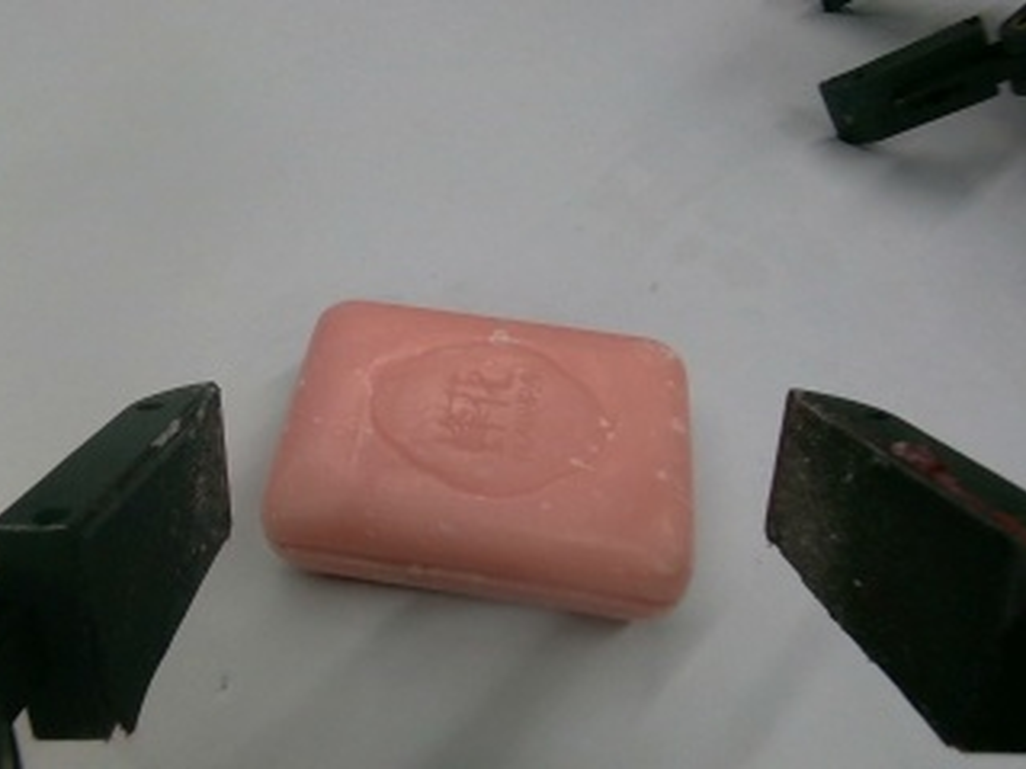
Q1. How long does the pink soap bar at (482, 472) measure from end to end? [centimetres] Return JSON.
A1. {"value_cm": 7.4}

Q2. Determine the physical width of the pink soap bar at (482, 472). [centimetres] Return JSON.
A2. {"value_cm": 5.2}

